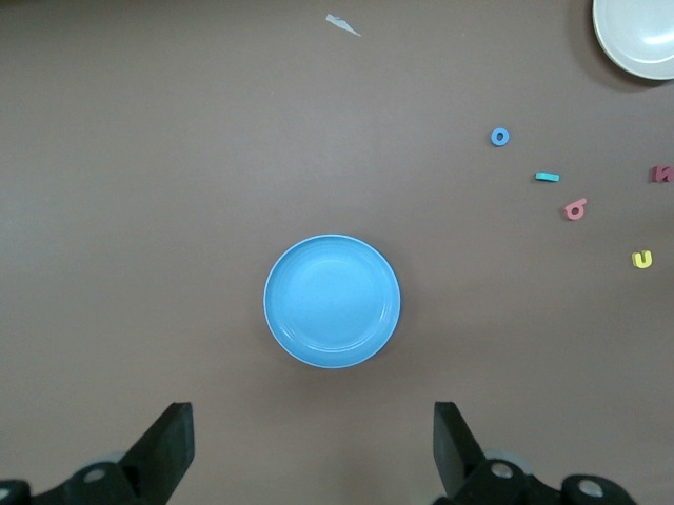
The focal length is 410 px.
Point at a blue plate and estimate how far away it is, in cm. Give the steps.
Position in the image: (331, 289)
Endpoints: (264, 301), (399, 301)
Span in the image = 399 - 264 = 135 px
Real span ≈ 19.5 cm
Depth = focal length · real span / span in the image = 410 · 19.5 / 135 = 59.2 cm
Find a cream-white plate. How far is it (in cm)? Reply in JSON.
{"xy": [635, 28], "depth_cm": 56.3}
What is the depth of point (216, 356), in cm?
62.4
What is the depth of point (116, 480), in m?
0.10
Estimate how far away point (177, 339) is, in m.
0.62
